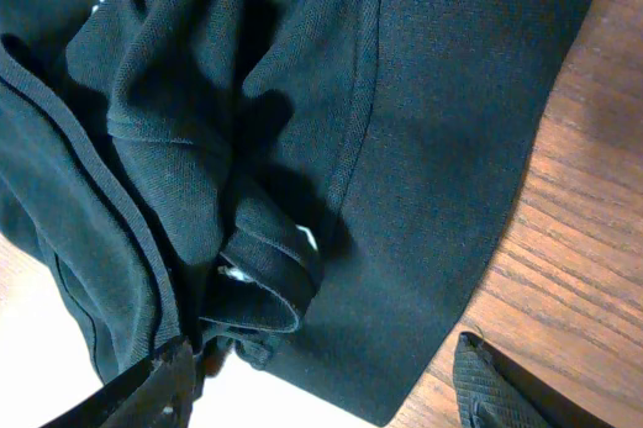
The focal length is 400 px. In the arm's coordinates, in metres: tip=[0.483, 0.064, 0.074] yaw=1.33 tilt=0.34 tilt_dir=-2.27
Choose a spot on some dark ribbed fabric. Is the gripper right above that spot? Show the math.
Dark ribbed fabric: at (158, 130)
Spot straight below the gripper: (378, 257)
Gap right in the image ≈ -0.069 m
Gap up in the image ≈ 0.052 m
Image right, in the arm's axes = (cos(yaw), sin(yaw)) = (cos(1.33), sin(1.33)) = (0.238, 0.971)
Image up, in the arm's axes = (-sin(yaw), cos(yaw)) = (-0.971, 0.238)
Move = gap right × image right + gap up × image up = -0.069 × (0.238, 0.971) + 0.052 × (-0.971, 0.238) = (-0.067, -0.055) m
Target = tip + move = (0.483, 0.064) + (-0.067, -0.055) = (0.416, 0.009) m
Length of the move = √((-0.067)² + (-0.055)²) = 0.087 m
Lined up (within 0.02 m)? 0.087 ≥ 0.02, so no
